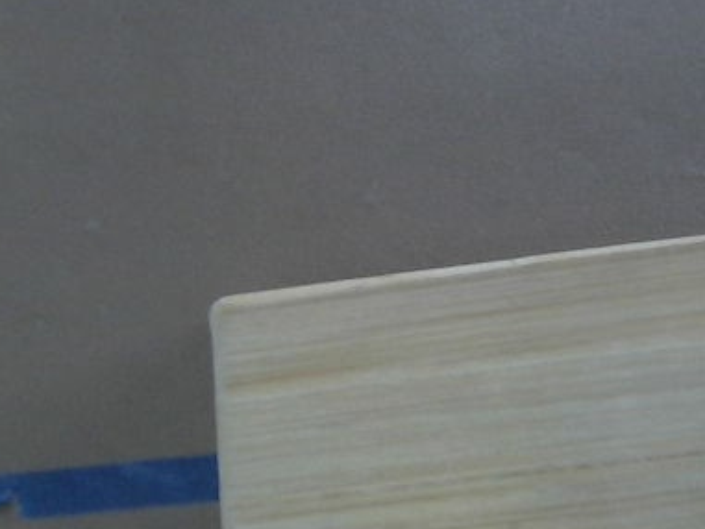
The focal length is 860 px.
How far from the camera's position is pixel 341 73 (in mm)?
207

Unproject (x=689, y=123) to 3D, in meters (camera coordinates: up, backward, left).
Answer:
(0.033, -0.194, -0.078)

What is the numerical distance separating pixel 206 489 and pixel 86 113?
9.5 centimetres

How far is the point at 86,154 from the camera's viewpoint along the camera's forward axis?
210 mm

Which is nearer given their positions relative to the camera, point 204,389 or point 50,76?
point 204,389

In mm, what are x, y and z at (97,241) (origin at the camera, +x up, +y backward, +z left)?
(6, -205, 60)

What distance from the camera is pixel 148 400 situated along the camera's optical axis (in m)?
0.196

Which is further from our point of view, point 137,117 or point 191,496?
point 137,117

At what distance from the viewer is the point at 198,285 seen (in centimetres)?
20.0

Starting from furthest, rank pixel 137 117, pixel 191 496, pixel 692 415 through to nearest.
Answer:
pixel 137 117
pixel 191 496
pixel 692 415

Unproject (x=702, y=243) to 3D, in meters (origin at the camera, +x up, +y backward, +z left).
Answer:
(0.004, -0.172, -0.072)

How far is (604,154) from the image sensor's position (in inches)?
7.69

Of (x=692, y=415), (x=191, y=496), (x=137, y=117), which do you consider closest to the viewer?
(x=692, y=415)

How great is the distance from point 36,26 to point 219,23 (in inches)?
1.86

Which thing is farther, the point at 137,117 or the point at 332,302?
the point at 137,117

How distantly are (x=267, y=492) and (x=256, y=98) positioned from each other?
0.093 meters

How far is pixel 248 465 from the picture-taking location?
0.571ft

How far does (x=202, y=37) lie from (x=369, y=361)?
0.094 metres

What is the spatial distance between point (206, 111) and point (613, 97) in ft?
0.319

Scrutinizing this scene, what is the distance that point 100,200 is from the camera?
8.16 inches

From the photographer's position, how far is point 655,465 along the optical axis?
165mm

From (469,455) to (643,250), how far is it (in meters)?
0.055

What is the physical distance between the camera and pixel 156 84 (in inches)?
8.34
